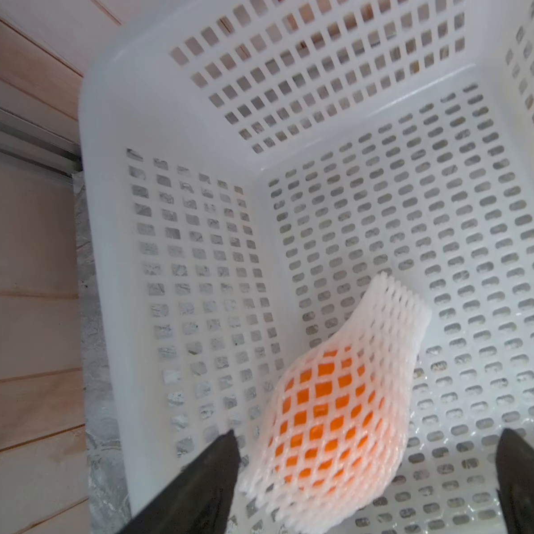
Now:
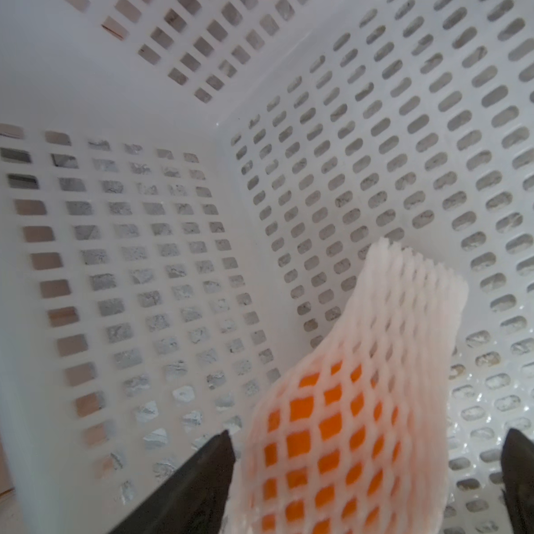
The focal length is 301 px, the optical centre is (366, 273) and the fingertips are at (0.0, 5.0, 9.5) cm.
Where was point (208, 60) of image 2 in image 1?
[269, 128]
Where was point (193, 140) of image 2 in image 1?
[242, 177]
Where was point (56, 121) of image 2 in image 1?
[163, 151]
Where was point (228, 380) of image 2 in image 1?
[249, 360]
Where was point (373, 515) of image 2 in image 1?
[358, 460]
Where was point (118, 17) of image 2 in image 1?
[221, 94]
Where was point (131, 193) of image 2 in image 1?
[200, 210]
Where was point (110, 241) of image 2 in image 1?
[185, 242]
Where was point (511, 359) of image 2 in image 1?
[454, 367]
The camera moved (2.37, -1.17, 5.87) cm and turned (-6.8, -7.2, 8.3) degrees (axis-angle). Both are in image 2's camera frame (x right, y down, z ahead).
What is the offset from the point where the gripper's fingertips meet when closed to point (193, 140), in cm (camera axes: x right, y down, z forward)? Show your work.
Match in image 1: (242, 177)
Lens distortion: small
Without the rotation = (242, 177) rotated by (6.8, 7.2, -8.3) degrees = (265, 158)
Parallax in x = 265 − 193 = 72 px
Pixels from centre = 265 − 366 = -101 px
Depth = (focal length × move right − pixels from centre × move ahead) / parallax = (301 × 2.37 − (-101) × 5.87) / 72 = (713.37 − (-592.87)) / 72 = 1306.24 / 72 = 18.1 cm
Right of the camera ≈ -10.4 cm
Down from the camera ≈ -7.6 cm
From the fingertips = (right, down, depth) − fingertips = (-10.4, -7.6, 18.1) − (0.0, 5.0, 9.5) = (-10.4, -12.6, 8.6) cm
Would the fingertips close on that exact spot? no
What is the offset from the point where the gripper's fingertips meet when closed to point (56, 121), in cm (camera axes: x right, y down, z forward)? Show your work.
Match in image 1: (163, 151)
Lens distortion: small
Without the rotation = (163, 151) rotated by (6.8, 7.2, -8.3) degrees = (189, 147)
Parallax in x = 189 − 56 = 133 px
Pixels from centre = 189 − 366 = -177 px
Depth = (focal length × move right − pixels from centre × move ahead) / parallax = (301 × 2.37 − (-177) × 5.87) / 133 = (713.37 − (-1038.99)) / 133 = 1752.36 / 133 = 13.2 cm
Right of the camera ≈ -13.6 cm
Down from the camera ≈ -6.3 cm
From the fingertips = (right, down, depth) − fingertips = (-13.6, -6.3, 13.2) − (0.0, 5.0, 9.5) = (-13.6, -11.3, 3.7) cm
Would the fingertips close on that exact spot? no
